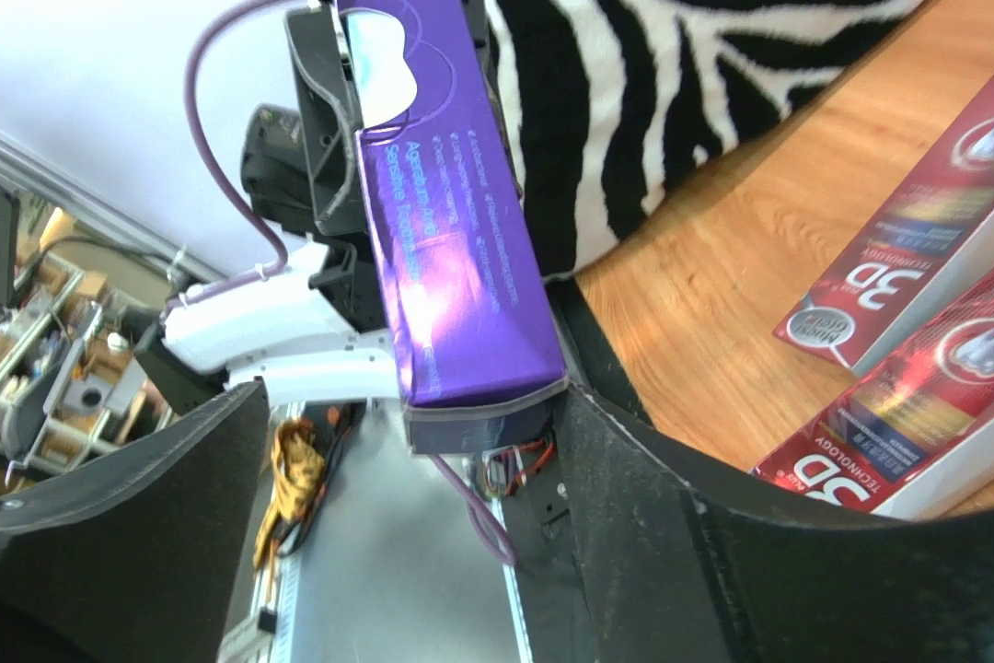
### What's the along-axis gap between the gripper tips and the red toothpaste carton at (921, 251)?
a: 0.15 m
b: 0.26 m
a

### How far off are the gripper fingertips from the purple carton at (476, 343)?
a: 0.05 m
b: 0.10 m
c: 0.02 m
c

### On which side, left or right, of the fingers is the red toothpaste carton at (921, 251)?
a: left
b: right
b

